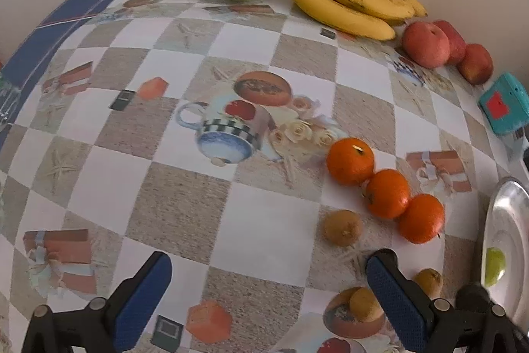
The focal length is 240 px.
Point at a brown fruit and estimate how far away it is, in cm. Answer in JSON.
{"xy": [343, 228], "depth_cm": 14.3}
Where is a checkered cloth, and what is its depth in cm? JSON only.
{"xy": [129, 176], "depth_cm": 16.1}
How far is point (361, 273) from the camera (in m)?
0.155
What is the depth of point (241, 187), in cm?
16.8
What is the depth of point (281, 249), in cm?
15.6
